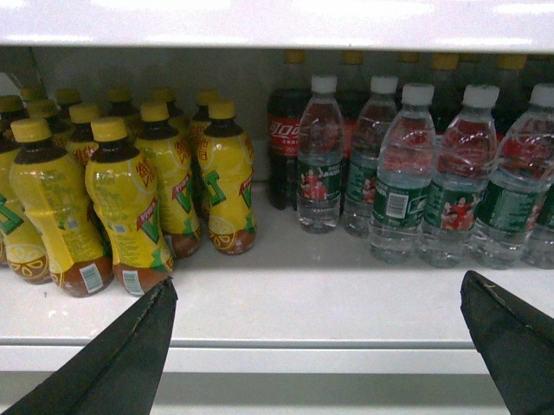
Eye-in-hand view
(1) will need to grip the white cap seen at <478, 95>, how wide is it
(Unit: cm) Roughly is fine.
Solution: approx. 2 centimetres
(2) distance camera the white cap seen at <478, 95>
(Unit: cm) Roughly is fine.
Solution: approx. 36 centimetres
